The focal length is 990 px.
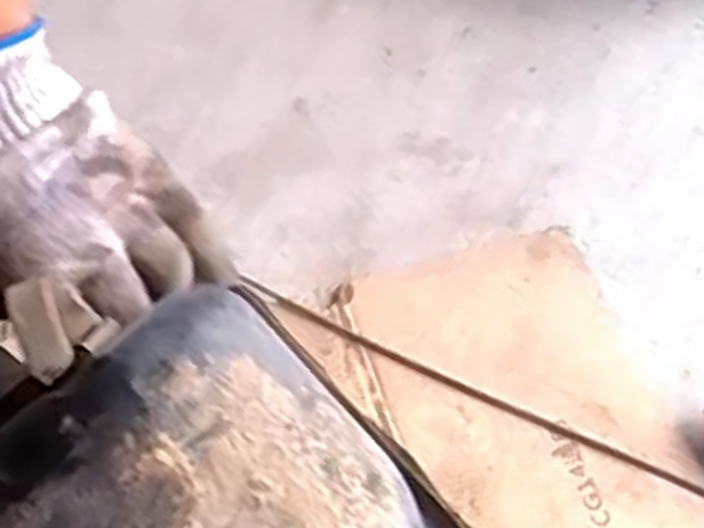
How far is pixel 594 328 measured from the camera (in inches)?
41.74

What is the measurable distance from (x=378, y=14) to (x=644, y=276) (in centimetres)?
45.2

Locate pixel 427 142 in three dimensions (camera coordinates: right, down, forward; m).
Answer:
(0.088, -0.145, 1.171)

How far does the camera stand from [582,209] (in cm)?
113.7

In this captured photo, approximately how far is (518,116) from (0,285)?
0.892 m

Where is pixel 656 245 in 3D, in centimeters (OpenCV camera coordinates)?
(33.6, -2.4, 113.9)

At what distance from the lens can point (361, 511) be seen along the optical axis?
0.352 m

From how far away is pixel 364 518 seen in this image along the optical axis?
1.156 feet

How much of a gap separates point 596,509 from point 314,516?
26.93 inches

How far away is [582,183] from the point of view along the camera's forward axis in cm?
116.3

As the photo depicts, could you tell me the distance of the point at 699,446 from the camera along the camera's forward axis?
3.325ft

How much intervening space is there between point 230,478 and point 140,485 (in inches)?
1.16

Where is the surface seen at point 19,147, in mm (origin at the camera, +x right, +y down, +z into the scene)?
(-133, -47, 387)

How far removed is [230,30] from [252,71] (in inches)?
3.04

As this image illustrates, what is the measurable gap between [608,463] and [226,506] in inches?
28.45

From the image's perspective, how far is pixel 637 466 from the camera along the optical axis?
0.991 meters

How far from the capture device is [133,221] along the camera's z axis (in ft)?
1.361

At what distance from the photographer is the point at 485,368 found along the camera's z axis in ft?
3.349
